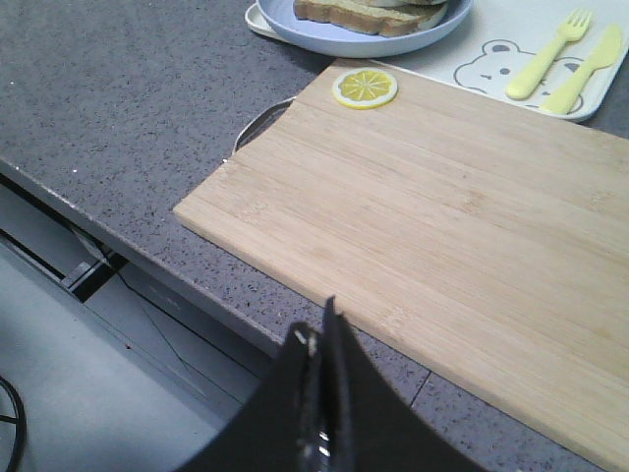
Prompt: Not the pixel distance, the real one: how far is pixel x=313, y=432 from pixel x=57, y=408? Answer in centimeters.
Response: about 118.0 centimetres

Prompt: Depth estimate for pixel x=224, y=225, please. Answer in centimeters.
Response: about 35.4 centimetres

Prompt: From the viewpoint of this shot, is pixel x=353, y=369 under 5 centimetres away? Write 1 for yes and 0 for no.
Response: 0

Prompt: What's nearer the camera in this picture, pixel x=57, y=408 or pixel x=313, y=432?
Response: pixel x=313, y=432

